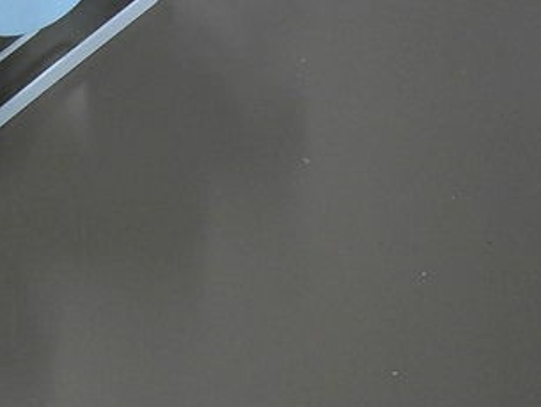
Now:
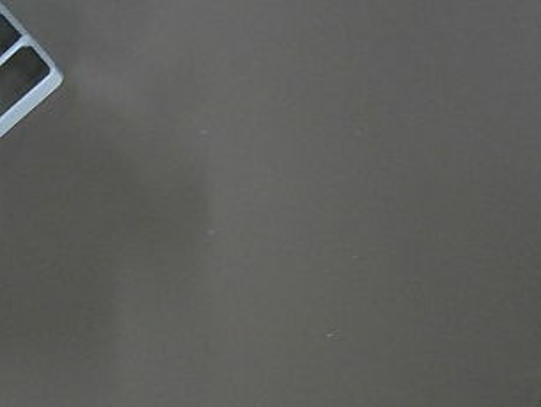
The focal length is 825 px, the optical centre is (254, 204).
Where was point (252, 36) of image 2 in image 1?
out of view
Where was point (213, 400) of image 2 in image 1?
[298, 331]
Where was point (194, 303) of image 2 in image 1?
[284, 232]
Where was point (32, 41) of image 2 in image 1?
out of view
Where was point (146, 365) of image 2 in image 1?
[232, 290]
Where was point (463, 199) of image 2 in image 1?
out of view
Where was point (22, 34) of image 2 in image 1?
out of view
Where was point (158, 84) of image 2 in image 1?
[259, 7]
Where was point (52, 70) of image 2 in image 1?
out of view
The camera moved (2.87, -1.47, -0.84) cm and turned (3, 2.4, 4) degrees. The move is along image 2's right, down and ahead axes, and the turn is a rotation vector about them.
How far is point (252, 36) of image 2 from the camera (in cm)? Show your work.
Same point in image 1: out of view, so can't triangulate
Depth by eye ≈ 43.7 cm
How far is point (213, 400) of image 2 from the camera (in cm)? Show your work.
Same point in image 1: (298, 331)
Lens distortion: small
With the camera's turn undone = (298, 331) rotated by (-3, -2.4, -4) degrees = (274, 373)
Disparity in x = 274 - 213 = 61 px
Pixels from centre = 274 - 254 = 20 px
Depth = (focal length · move right - pixels from centre · move ahead) / disparity = (825 · 2.87 - 20 · (-0.84)) / 61 = (2367.75 - (-16.8)) / 61 = 2384.55 / 61 = 39.1 cm
